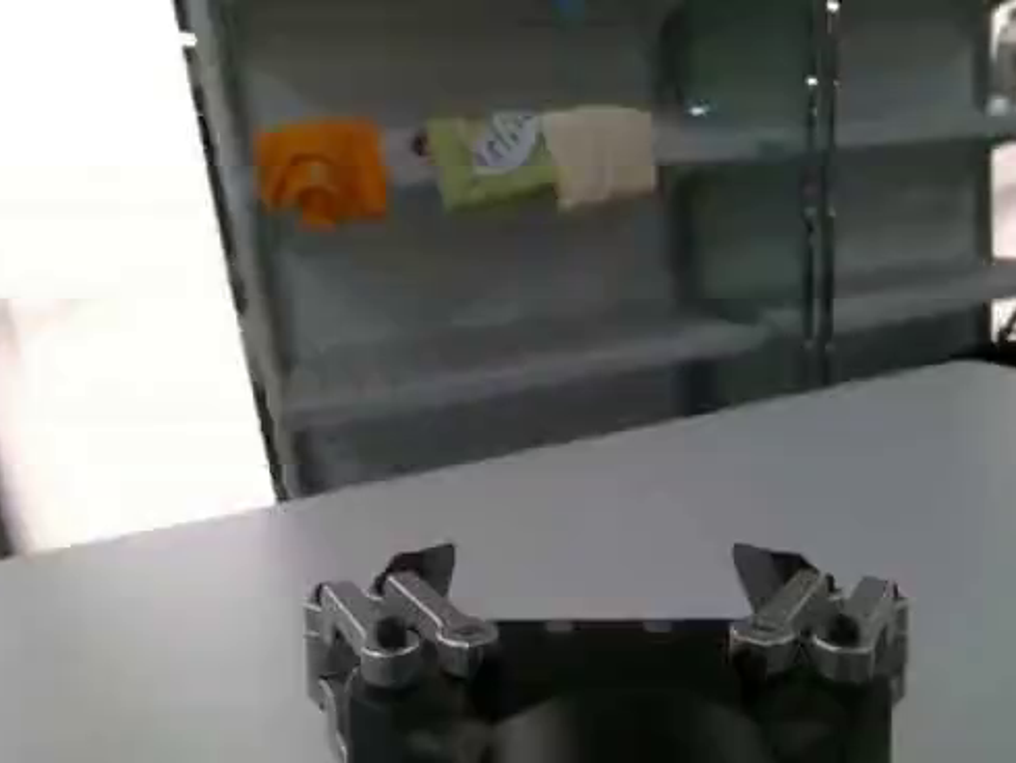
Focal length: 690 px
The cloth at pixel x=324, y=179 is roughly 18.1 cm across.
